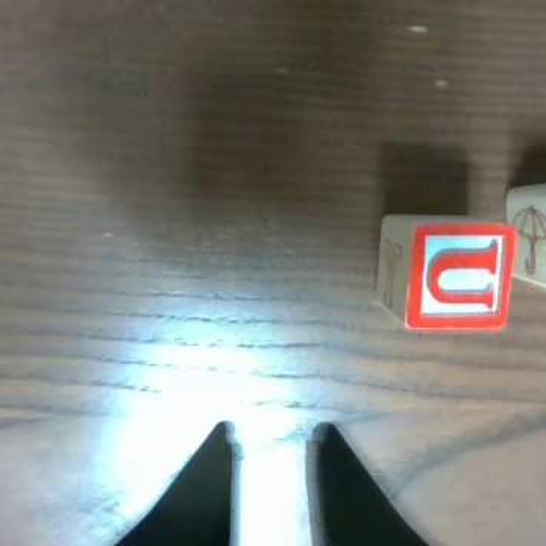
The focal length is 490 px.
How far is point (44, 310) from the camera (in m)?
0.158
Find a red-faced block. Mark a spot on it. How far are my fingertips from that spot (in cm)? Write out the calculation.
Where the fingertips would meet: at (269, 448), depth ≈ 9.5 cm
Red-faced block: at (445, 252), depth ≈ 13.3 cm
Ahead = object depth − fingertip depth = 13.3 − 9.5 = 3.8 cm
Right of the fingertips ≈ 4.7 cm
Down from the fingertips ≈ -4.0 cm
Distance = √(ahead² + right² + down²) = √(3.8² + 4.7² + (-4.0)²) = 7.2 cm
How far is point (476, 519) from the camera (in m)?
0.185
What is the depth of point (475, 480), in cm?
18.2
